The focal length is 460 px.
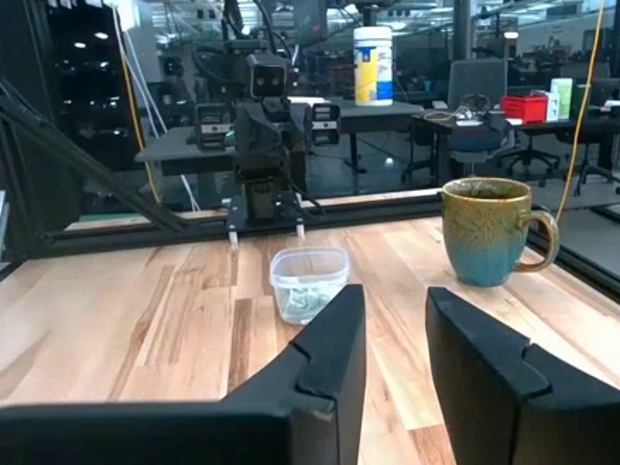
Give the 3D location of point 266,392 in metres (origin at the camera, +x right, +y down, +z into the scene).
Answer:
(-0.006, 0.021, 0.062)

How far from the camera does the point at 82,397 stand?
1.318ft

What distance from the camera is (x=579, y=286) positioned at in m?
0.504

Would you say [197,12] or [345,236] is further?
[197,12]

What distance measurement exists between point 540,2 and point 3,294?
4.070 m

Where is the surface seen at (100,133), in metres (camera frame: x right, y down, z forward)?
(-1.586, -0.759, 3.668)

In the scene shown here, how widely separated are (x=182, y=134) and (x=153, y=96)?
2.335 metres

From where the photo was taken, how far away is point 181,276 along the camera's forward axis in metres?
0.624

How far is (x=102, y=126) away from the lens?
365.8 centimetres

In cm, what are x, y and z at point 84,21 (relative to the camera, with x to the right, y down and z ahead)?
(-162.5, -152.6, 346.2)

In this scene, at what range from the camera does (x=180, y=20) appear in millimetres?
3510

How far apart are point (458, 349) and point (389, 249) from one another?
1.928 ft

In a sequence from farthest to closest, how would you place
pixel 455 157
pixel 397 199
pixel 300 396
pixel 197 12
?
1. pixel 197 12
2. pixel 455 157
3. pixel 397 199
4. pixel 300 396

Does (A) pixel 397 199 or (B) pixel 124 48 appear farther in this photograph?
(B) pixel 124 48

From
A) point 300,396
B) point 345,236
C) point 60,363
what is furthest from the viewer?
point 345,236

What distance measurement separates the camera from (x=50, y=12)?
3.423 meters

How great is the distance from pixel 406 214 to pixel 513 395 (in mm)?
738

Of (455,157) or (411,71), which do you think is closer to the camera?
(455,157)

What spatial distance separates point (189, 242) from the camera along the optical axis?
0.750 metres

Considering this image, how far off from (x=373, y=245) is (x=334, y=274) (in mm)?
228

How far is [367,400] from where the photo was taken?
14.34 inches

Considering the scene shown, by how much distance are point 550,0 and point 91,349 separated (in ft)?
13.597

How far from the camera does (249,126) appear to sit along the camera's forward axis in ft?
1.871
